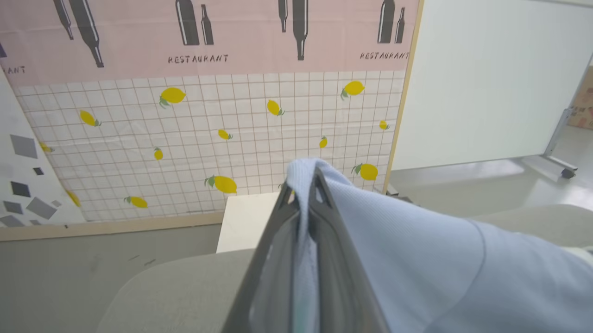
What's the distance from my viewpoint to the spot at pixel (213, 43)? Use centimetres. 64.8 centimetres.
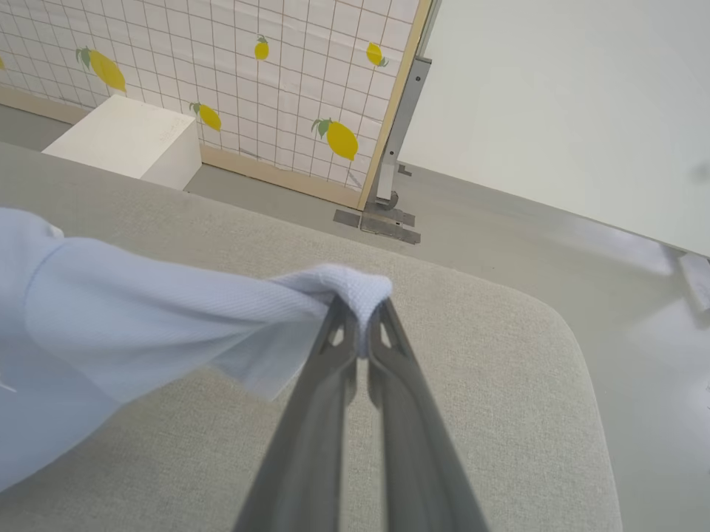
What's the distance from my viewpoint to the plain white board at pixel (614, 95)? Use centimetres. 86.2 centimetres.
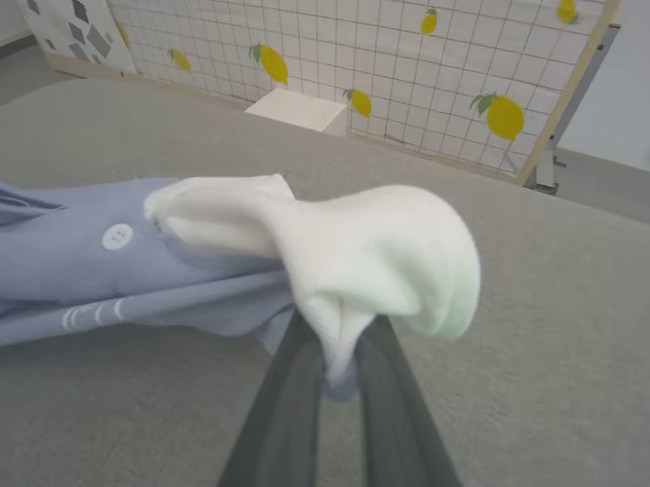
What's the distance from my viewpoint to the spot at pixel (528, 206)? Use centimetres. 30.5 centimetres.
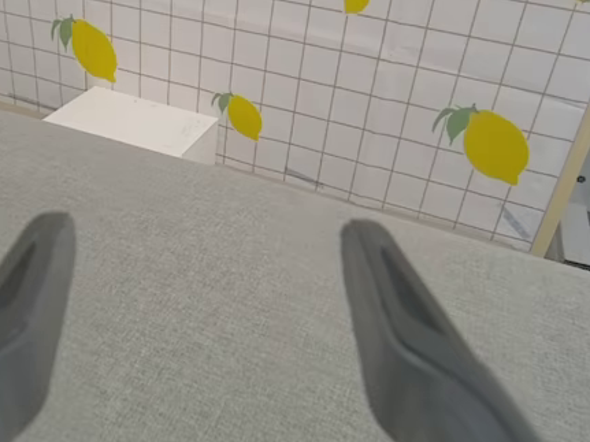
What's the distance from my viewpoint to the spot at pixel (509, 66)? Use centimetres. 83.6 centimetres.
